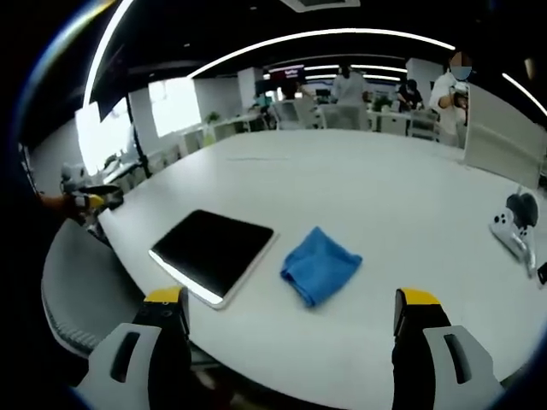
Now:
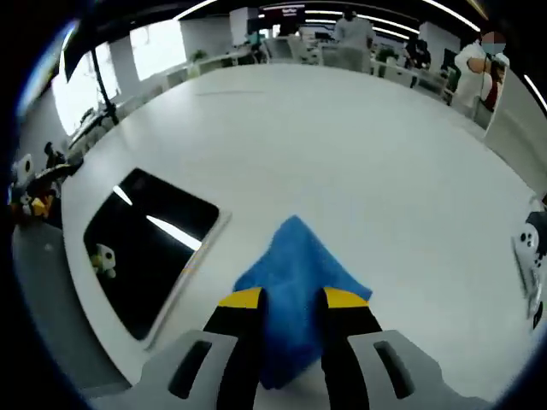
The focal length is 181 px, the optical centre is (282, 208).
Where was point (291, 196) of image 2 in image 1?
[312, 222]
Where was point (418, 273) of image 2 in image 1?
[394, 252]
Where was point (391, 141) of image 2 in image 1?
[375, 184]
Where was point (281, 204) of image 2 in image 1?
[307, 226]
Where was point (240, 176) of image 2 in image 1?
[280, 214]
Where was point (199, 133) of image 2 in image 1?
[243, 189]
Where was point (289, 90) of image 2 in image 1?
[302, 156]
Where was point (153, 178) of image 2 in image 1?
[214, 215]
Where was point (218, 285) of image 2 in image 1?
[276, 265]
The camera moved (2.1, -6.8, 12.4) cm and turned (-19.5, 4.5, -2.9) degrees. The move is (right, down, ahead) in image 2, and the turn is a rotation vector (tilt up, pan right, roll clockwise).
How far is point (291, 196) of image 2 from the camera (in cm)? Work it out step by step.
Same point in image 1: (312, 222)
Lens distortion: small
Without the rotation = (312, 222) rotated by (19.5, -4.5, 2.9) degrees = (299, 161)
Disparity in y = 161 - 196 = -35 px
Pixels from centre = 161 - 208 = -47 px
Depth = (focal length × move down - pixels from centre × move ahead) / disparity = (181 × (-6.8) - (-47) × 12.4) / (-35) = (-1230.8 - (-582.8)) / (-35) = -648 / (-35) = 18.5 cm
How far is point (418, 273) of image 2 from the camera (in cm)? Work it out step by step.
Same point in image 1: (394, 252)
Lens distortion: too large to triangulate
Depth by eye ≈ 12.2 cm
